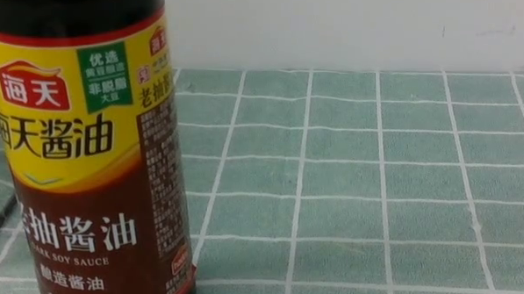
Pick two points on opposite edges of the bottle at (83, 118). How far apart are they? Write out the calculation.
Physical size ~ 5.7 cm
Edges: (1, 138), (172, 97)
Apparent size = sqrt((172 - 1)**2 + (138 - 97)**2) = 176 px
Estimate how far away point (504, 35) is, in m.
0.560
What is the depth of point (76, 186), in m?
0.263
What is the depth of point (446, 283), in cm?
37.9
